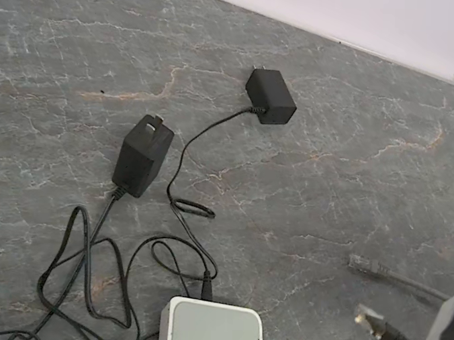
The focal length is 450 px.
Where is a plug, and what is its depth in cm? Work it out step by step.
Position in the image: (144, 148)
Endpoints: (125, 190), (159, 117)
Apparent size = √((159 - 125)² + (190 - 117)²) = 81 px
Actual size ≈ 6.0 cm
Depth = focal length · actual size / apparent size = 450 · 6.0 / 81 = 33.3 cm
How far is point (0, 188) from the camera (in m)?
0.317
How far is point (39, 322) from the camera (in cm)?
28.9
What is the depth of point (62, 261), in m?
0.312
